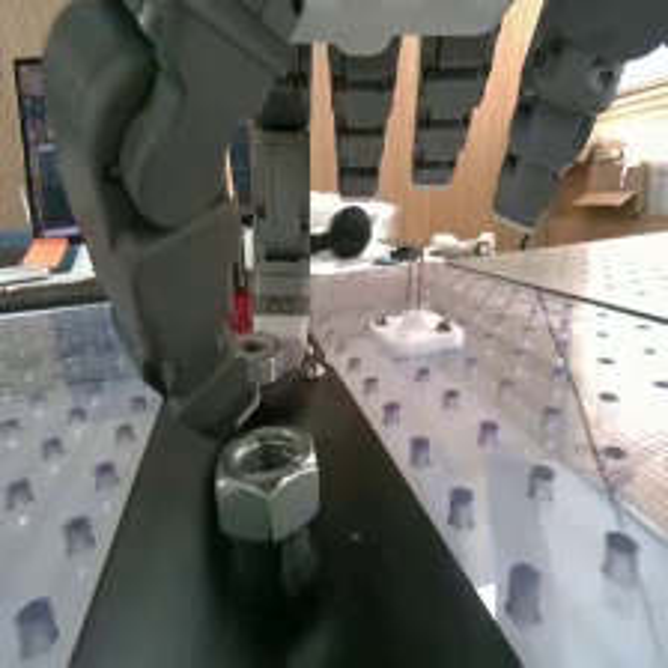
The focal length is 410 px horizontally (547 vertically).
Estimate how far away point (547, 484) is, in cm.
10.7
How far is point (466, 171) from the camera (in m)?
2.89
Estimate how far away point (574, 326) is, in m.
0.22
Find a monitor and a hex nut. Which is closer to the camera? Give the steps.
Monitor: pixel (49, 210), depth ≈ 94.2 cm
Hex nut: pixel (266, 481), depth ≈ 7.2 cm
Compare the depths: 7.2 < 94.2
Closer: hex nut
